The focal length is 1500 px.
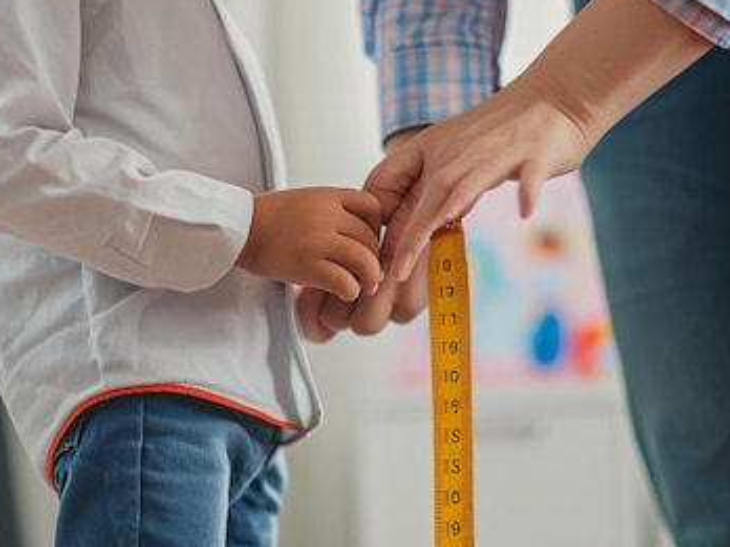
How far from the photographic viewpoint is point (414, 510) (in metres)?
2.73

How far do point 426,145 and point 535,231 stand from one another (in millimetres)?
2052

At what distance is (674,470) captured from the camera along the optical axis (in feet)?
4.50

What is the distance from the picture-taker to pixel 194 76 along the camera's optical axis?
1194 millimetres

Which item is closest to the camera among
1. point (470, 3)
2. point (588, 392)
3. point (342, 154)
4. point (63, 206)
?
point (63, 206)

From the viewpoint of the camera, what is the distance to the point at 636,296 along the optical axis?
4.49ft

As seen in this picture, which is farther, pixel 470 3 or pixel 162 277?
pixel 470 3

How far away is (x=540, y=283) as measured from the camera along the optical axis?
3.09 meters

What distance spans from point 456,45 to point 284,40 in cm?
195

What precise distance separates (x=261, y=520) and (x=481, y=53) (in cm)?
47

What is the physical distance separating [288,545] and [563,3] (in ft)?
4.22

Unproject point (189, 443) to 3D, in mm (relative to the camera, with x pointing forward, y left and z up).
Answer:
(1092, 125, -122)

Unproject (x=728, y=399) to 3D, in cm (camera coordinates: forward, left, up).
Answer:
(133, -32, -11)

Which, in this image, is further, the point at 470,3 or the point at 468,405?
the point at 470,3

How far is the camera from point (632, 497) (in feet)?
8.70

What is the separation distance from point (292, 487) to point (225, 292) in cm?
207

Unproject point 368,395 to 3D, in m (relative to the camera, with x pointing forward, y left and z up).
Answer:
(2.83, -0.01, -0.23)

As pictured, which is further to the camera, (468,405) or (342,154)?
(342,154)

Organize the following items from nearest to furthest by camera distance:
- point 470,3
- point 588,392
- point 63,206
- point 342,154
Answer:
point 63,206, point 470,3, point 588,392, point 342,154

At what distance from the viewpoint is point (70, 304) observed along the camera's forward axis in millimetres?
1131

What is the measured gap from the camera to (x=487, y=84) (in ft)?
4.58

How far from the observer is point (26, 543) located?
120 inches

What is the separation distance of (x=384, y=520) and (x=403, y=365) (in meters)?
0.51
